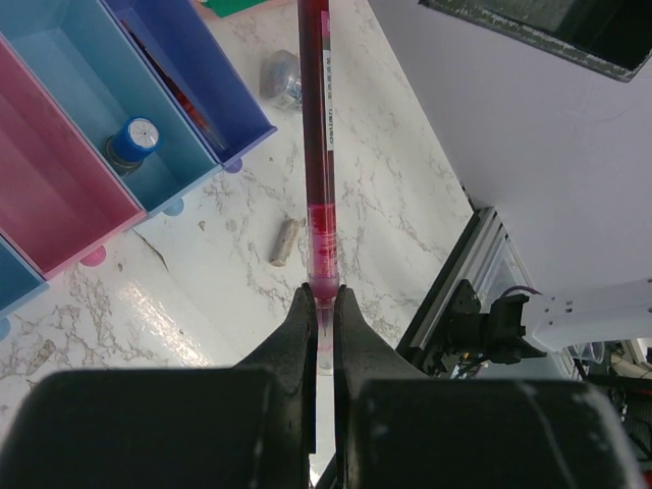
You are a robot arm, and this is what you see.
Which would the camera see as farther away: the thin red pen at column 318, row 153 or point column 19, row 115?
point column 19, row 115
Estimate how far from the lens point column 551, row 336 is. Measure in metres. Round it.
0.50 meters
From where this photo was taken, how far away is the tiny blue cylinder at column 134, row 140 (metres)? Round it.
0.29 meters
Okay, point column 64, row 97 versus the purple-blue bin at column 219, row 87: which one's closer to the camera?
point column 64, row 97
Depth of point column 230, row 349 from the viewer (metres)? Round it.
0.40 meters
